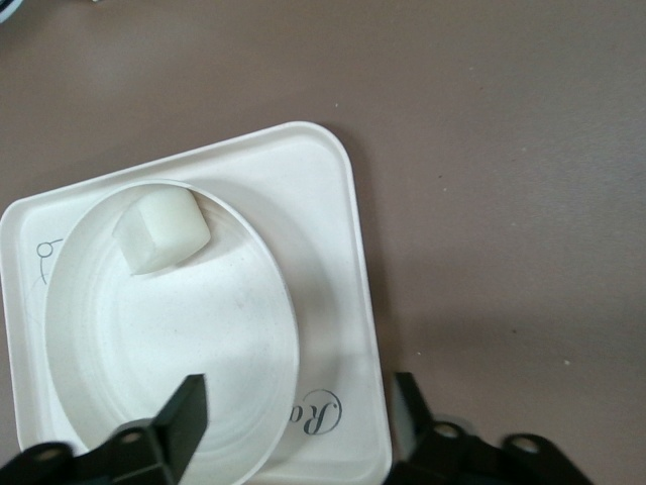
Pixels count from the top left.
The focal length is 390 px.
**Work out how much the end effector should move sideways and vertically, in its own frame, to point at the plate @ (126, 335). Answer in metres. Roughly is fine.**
0.13 to the left / 0.02 down

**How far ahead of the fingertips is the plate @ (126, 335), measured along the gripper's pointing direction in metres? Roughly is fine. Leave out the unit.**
0.12

